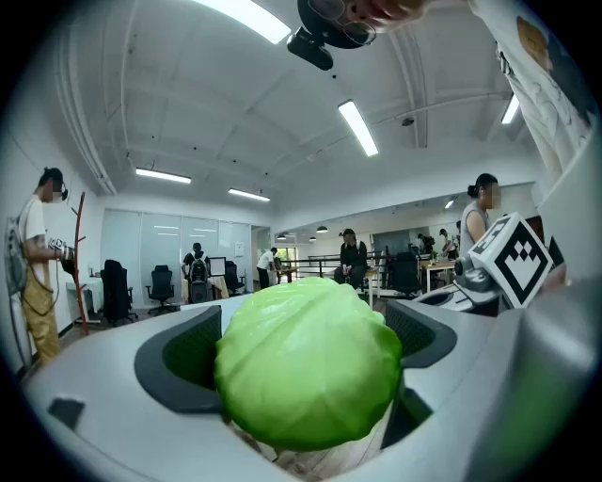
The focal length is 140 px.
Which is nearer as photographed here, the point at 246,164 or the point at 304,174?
the point at 246,164

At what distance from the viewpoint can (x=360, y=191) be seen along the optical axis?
3.243 m

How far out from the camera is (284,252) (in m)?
5.532

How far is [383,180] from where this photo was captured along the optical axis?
2892mm

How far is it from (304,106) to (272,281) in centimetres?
438.1

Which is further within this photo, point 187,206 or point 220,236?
point 220,236

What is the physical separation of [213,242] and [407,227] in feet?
22.311

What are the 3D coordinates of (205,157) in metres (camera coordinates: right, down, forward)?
(-2.236, -1.874, 2.620)

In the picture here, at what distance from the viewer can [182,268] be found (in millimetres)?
2191

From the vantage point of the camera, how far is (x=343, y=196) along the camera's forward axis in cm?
352.8

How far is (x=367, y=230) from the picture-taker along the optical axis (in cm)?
567.3

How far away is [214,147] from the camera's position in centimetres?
249.5

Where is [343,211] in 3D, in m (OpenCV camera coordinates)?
(1.045, -0.718, 3.532)

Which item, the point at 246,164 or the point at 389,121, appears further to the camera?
the point at 246,164

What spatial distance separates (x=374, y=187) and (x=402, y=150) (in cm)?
112.7

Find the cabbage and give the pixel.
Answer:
(306, 362)

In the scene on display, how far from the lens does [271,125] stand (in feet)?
7.360

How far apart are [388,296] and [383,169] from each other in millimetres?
2899
